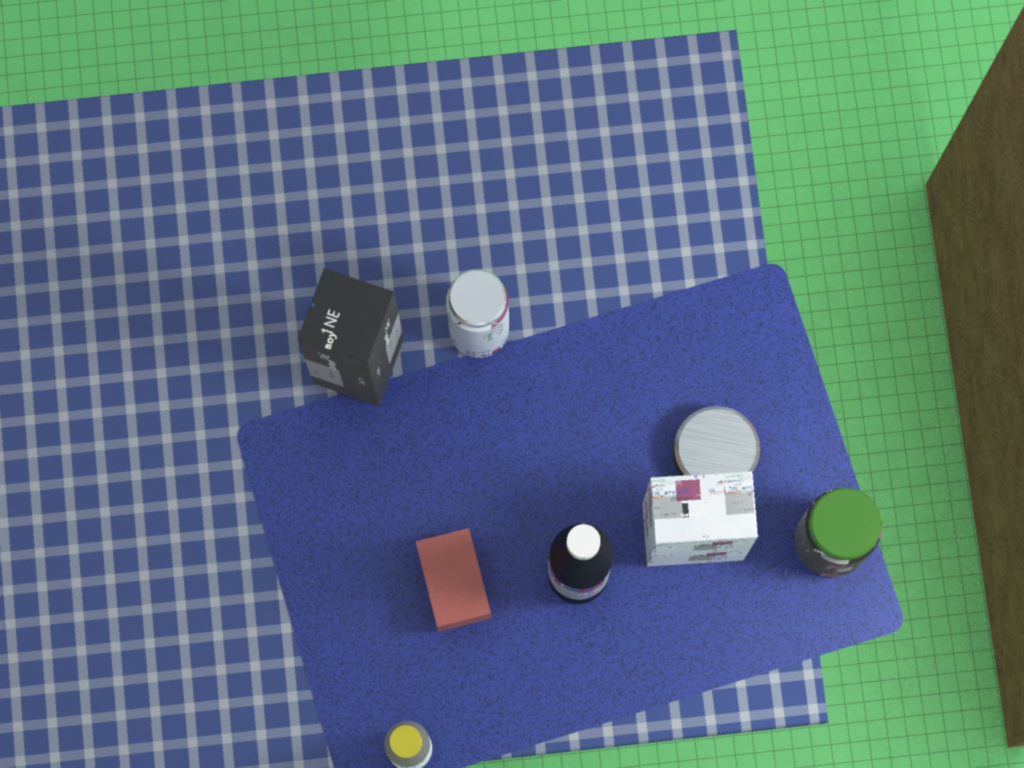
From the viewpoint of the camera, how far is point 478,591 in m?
2.589

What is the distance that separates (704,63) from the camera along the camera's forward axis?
274.3 centimetres

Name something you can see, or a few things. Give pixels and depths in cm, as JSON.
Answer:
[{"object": "box", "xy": [699, 518], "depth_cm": 248.4}, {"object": "jar", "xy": [838, 532], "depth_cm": 252.0}]

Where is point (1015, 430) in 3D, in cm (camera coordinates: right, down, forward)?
(58.7, 5.4, 308.3)

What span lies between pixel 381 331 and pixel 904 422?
1132 millimetres

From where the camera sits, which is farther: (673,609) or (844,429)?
(844,429)

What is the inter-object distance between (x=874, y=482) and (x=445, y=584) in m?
0.975

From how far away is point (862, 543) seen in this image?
2.518m

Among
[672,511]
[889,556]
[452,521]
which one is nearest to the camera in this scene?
[672,511]

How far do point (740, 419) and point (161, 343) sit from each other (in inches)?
23.25

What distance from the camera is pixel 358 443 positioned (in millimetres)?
2662

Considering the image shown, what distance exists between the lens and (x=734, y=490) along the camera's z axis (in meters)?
2.489

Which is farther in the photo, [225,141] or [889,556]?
[889,556]

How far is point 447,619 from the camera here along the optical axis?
8.475ft

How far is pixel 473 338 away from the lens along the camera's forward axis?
8.492 ft

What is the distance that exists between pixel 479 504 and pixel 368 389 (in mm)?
166

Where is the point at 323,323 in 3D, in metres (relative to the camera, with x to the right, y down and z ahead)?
(-0.176, -0.057, 2.474)

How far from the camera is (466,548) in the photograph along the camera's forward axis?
259.7 centimetres
